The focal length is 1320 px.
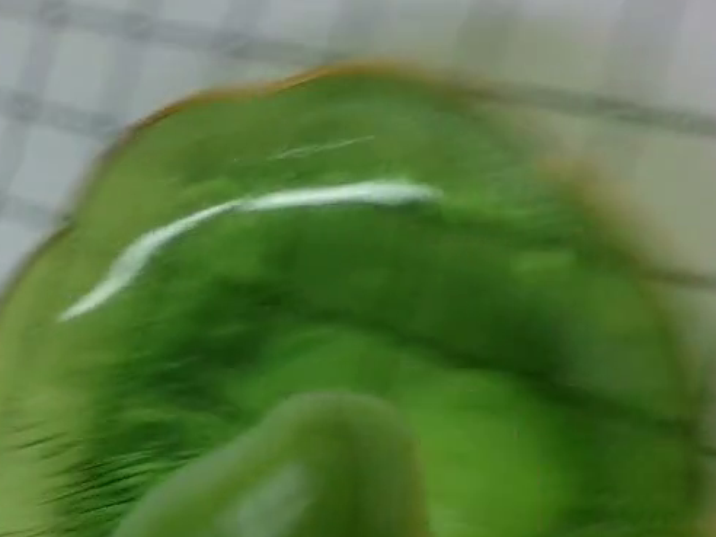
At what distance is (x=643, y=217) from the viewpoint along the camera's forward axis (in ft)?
1.191

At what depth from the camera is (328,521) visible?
0.091 m

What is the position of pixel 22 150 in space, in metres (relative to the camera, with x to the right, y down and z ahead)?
(-0.128, -0.046, 0.501)

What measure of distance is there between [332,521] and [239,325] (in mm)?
326

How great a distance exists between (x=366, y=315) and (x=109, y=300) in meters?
0.096

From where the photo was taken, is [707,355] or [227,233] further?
[227,233]

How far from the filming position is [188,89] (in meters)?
0.464

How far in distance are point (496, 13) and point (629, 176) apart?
72mm

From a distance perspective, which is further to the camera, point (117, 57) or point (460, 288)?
point (117, 57)

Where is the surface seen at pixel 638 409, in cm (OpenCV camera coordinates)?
(6.6, 3.4, 32.2)

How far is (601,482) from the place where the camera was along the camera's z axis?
12.91 inches

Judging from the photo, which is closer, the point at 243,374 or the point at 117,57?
the point at 243,374

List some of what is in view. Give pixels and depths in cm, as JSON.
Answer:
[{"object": "green plate", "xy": [399, 256], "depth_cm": 38.8}]

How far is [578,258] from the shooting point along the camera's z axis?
33.2 centimetres

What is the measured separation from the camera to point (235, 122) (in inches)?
15.78

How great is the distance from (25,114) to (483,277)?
0.225m

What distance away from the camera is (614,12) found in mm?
388

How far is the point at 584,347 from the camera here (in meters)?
0.334
